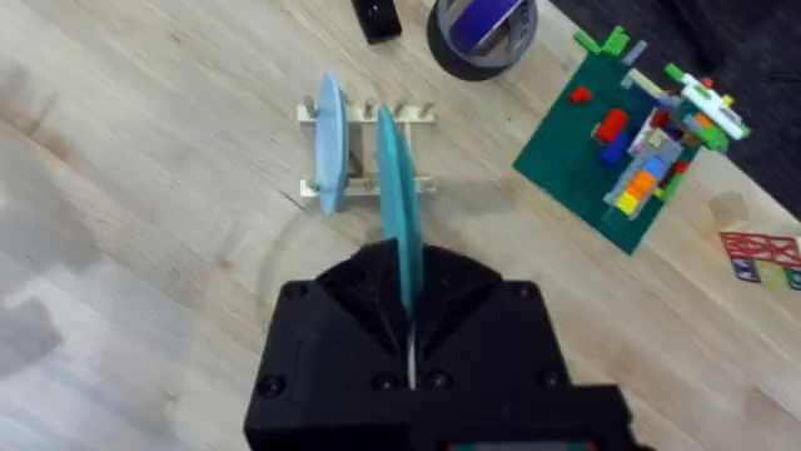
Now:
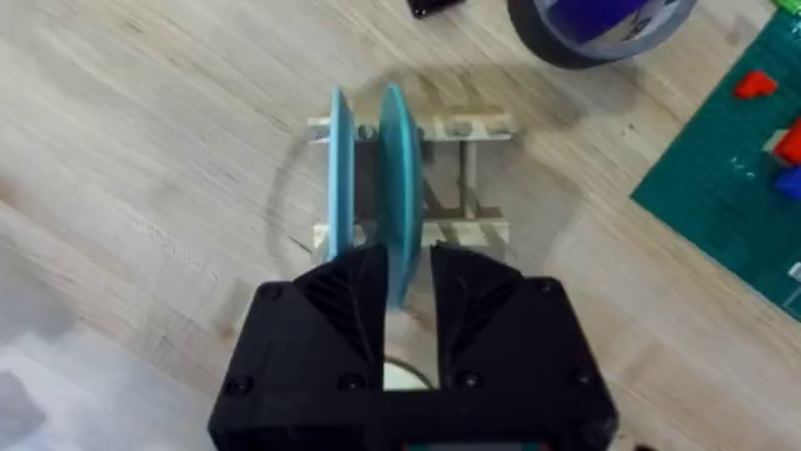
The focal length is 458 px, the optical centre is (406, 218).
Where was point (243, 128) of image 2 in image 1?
[249, 110]
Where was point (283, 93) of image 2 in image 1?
[279, 87]
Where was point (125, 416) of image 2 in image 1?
[132, 337]
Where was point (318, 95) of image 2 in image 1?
[303, 90]
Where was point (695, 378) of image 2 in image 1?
[566, 297]
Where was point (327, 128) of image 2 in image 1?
[314, 113]
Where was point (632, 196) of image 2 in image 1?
[513, 165]
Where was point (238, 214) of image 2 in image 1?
[240, 171]
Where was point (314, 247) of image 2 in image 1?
[299, 197]
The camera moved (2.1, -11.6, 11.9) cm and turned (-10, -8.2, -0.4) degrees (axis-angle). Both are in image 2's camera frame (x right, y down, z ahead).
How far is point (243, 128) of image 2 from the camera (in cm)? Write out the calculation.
In image 1: (249, 110)
Lens distortion: small
With the camera's turn undone = (249, 110) rotated by (10, 8.2, 0.4) degrees = (314, 26)
Parallax in y = 26 - 128 = -102 px
Pixels from centre = 26 - 218 = -192 px
Depth = (focal length * move down - pixels from centre * move ahead) / parallax = (458 * (-11.6) - (-192) * 11.9) / (-102) = (-5312.8 - (-2284.8)) / (-102) = -3028 / (-102) = 29.7 cm
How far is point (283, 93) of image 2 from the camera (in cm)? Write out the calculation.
In image 1: (279, 87)
Lens distortion: small
With the camera's turn undone = (279, 87) rotated by (10, 8.2, 0.4) degrees = (343, 0)
Parallax in y = 0 - 93 = -93 px
Pixels from centre = 0 - 218 = -218 px
Depth = (focal length * move down - pixels from centre * move ahead) / parallax = (458 * (-11.6) - (-218) * 11.9) / (-93) = (-5312.8 - (-2594.2)) / (-93) = -2718.6 / (-93) = 29.2 cm
